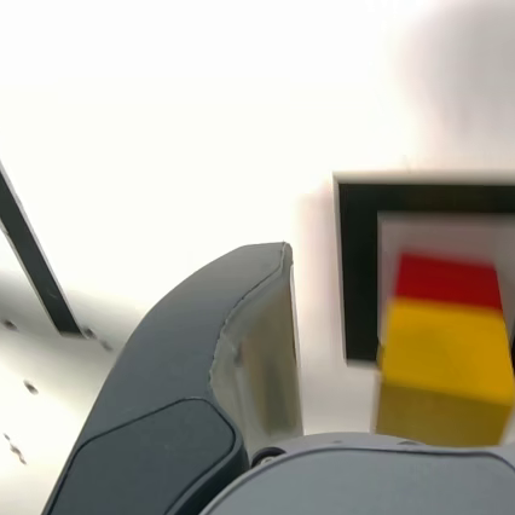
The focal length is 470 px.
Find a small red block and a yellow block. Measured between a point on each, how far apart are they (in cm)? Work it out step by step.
Small red block: pixel (426, 277), depth: about 19.0 cm
Yellow block: pixel (447, 393), depth: about 13.8 cm
Difference in the image plane: about 3.7 cm
Depth difference = 19.0 - 13.8 = 5.2 cm
Total distance = sqrt(difference in the image plane^2 + depth difference^2) = sqrt(3.7^2 + 5.2^2) = 6.4 cm
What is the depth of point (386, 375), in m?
0.143
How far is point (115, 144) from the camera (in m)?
0.212
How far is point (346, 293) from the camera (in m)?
0.227
